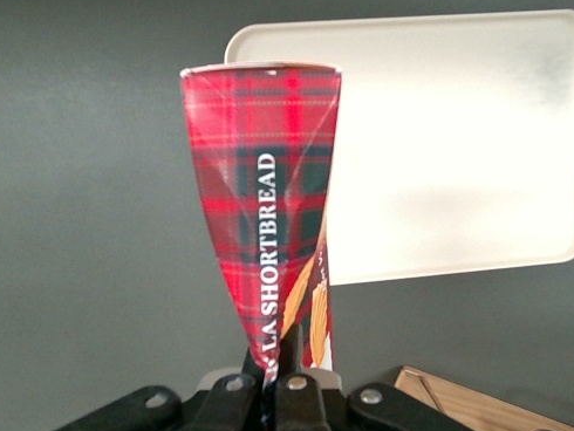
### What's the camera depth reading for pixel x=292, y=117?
About 4 in.

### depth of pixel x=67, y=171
About 18 in.

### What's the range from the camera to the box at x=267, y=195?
About 5 in.

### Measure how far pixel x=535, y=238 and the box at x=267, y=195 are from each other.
About 18 in.

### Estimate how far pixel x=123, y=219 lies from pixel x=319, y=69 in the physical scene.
About 16 in.

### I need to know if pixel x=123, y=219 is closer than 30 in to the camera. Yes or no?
Yes.

